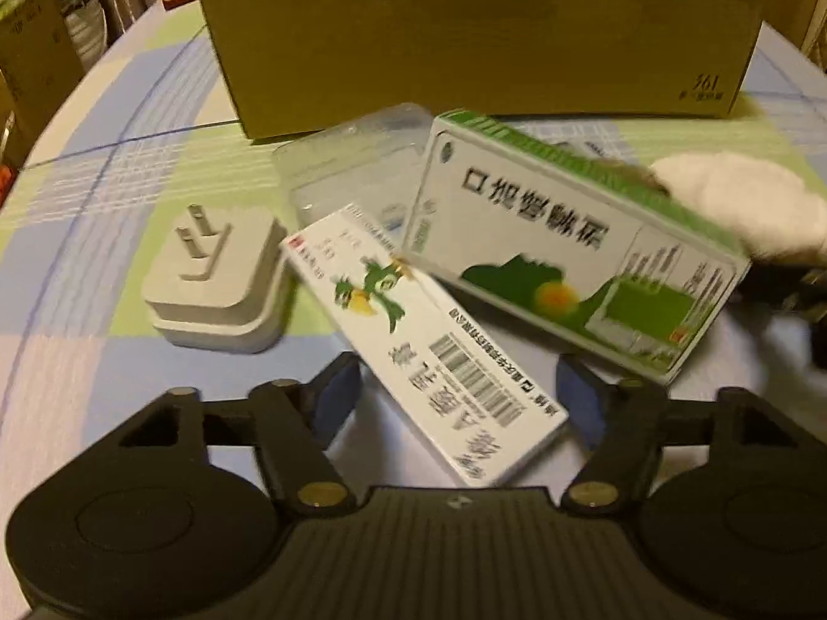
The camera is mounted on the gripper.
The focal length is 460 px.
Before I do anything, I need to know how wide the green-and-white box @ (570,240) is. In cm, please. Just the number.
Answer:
6.3
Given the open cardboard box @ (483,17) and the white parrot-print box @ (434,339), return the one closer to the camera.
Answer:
white parrot-print box
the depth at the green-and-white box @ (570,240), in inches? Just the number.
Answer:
5.7
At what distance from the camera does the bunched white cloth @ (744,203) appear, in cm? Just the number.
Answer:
16.2
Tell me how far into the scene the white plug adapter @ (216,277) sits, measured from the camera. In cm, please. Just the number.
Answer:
16.8
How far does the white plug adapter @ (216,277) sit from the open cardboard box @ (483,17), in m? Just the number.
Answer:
0.182
